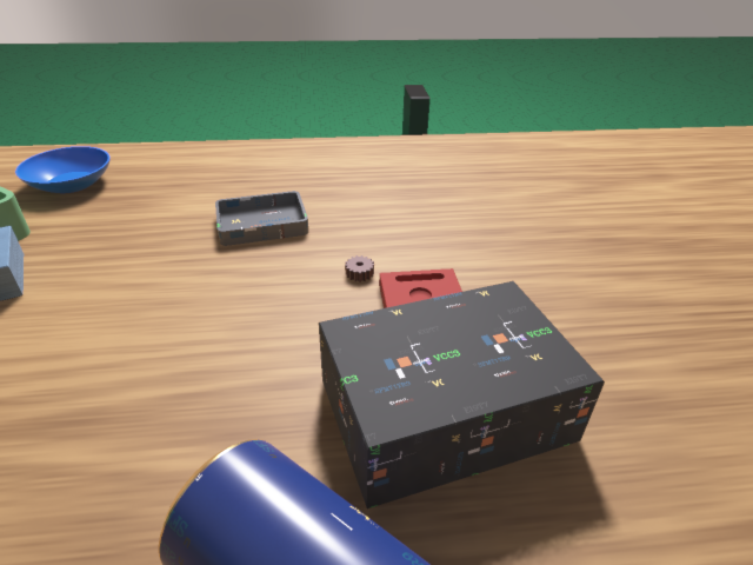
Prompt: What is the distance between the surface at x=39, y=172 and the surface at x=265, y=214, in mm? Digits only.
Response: 259

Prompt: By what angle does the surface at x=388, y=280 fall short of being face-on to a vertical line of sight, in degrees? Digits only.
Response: 0

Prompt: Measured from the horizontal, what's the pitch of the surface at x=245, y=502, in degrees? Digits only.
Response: 6

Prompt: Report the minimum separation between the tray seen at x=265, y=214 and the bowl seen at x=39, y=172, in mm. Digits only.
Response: 137

